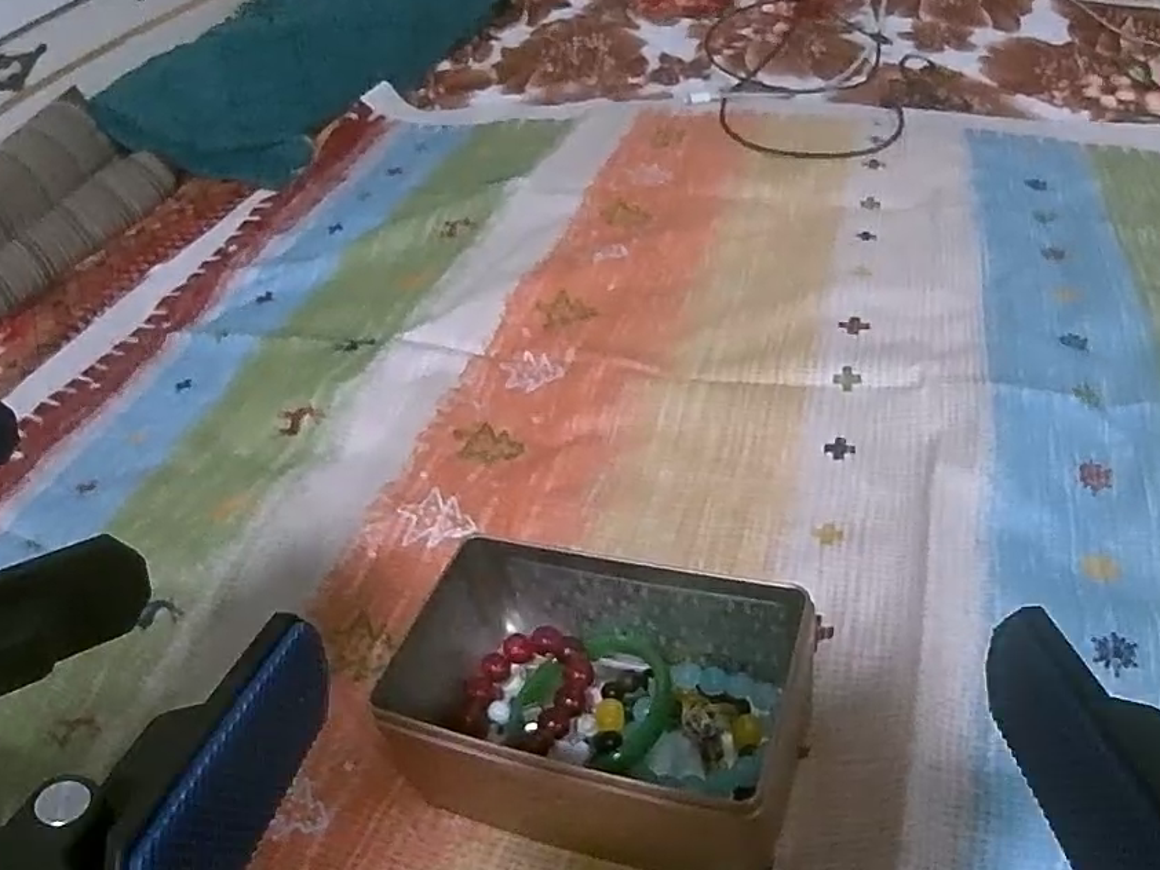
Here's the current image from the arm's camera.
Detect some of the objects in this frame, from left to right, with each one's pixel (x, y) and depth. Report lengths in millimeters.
- red bead bracelet: [549, 723], 318 mm
- green bangle: [659, 715], 319 mm

